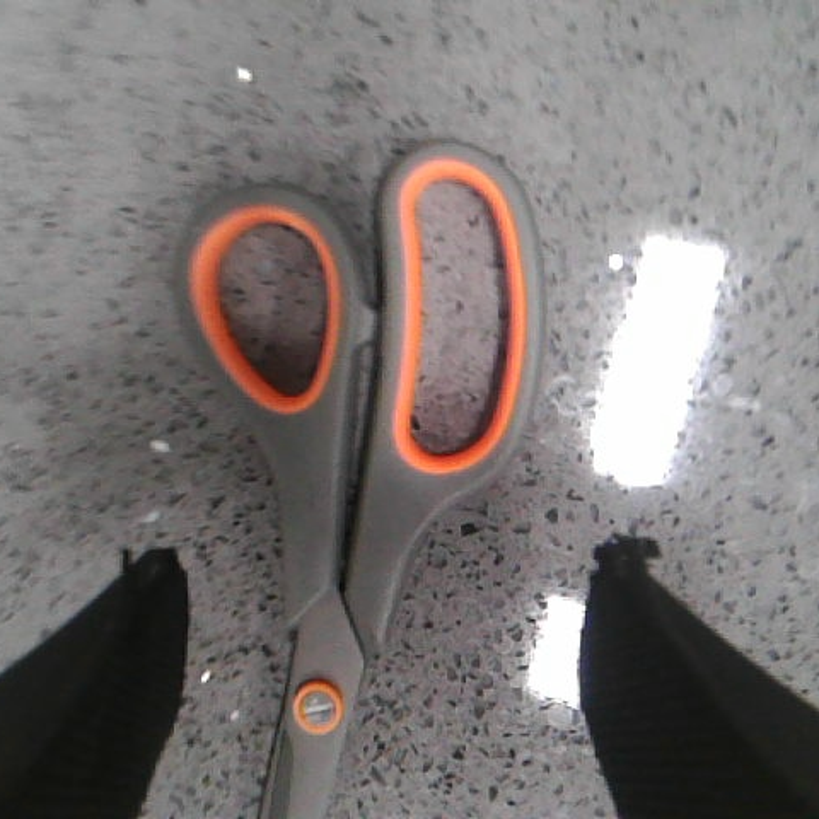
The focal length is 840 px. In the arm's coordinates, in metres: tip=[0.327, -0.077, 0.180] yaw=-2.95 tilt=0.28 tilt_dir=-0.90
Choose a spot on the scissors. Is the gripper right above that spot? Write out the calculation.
Scissors: at (306, 430)
Going straight down, the gripper lands at: (416, 506)
Offset right in the image: about -0.024 m
Offset up in the image: about 0.014 m
Image right, in the arm's axes = (cos(yaw), sin(yaw)) = (cos(-2.95), sin(-2.95)) = (-0.982, -0.190)
Image up, in the arm's axes = (-sin(yaw), cos(yaw)) = (0.190, -0.982)
Move = offset right * image right + offset up * image up = -0.024 * (-0.982, -0.190) + 0.014 * (0.190, -0.982) = (0.026, -0.009) m
Target = tip + move = (0.327, -0.077) + (0.026, -0.009) = (0.353, -0.086) m
Distance to move = sqrt(0.026^2 + (-0.009)^2) = 0.028 m
Lined up (within 0.02 m)? 0.028 >= 0.02, so no
